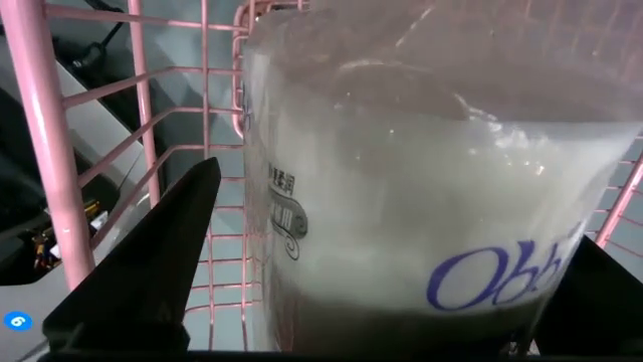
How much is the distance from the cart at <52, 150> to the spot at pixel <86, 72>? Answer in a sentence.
My estimate is 58.0 centimetres.
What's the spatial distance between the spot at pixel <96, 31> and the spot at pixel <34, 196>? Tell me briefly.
About 32.2 centimetres apart.
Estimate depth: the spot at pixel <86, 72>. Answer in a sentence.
I'd say 55.3 centimetres.
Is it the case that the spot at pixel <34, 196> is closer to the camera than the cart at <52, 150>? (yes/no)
no
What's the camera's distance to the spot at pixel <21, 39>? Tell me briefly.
8.3 centimetres.
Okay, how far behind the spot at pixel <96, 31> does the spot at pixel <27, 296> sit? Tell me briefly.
Looks like 14.3 centimetres.
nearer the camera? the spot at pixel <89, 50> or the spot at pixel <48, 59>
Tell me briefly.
the spot at pixel <48, 59>
